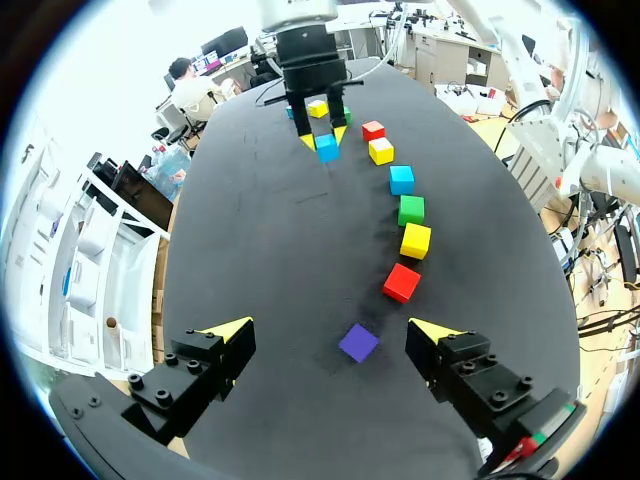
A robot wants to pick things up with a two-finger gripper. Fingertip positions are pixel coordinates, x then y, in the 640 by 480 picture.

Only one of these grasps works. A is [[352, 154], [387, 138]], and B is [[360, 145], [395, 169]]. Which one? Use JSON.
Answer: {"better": "B", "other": "slips"}

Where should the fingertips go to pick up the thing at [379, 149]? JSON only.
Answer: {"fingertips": [[361, 152], [402, 155]]}

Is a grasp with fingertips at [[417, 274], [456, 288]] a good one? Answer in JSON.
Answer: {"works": false, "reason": "misses"}

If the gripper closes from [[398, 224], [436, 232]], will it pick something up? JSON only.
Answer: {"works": false, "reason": "blocked"}

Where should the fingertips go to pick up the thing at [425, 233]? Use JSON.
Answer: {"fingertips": [[394, 240], [433, 250]]}

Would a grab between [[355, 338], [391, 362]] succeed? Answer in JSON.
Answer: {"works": false, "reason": "finger_hits_object"}

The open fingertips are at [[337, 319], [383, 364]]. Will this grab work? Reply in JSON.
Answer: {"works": true}

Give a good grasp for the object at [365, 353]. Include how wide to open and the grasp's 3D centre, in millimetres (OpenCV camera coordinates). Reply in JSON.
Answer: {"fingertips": [[341, 327], [378, 357]], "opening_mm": 53, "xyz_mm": [32, 106, 210]}

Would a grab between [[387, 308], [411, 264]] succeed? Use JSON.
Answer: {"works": true}

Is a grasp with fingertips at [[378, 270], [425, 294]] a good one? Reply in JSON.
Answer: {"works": true}

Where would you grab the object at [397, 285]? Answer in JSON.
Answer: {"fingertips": [[380, 275], [419, 296]]}

